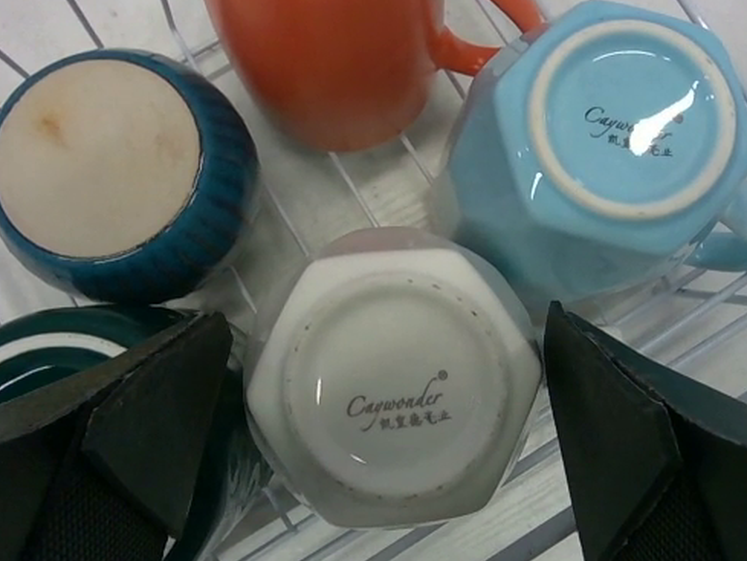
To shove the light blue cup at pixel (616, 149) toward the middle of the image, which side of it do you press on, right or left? right
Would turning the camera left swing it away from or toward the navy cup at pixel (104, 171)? toward
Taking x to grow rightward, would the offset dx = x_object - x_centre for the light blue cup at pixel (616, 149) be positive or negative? positive
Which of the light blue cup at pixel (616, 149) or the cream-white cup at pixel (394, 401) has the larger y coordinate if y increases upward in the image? the light blue cup
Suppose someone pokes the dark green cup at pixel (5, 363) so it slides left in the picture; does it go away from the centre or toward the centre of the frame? away from the centre
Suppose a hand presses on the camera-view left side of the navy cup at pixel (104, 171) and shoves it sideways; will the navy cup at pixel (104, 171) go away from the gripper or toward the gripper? toward the gripper
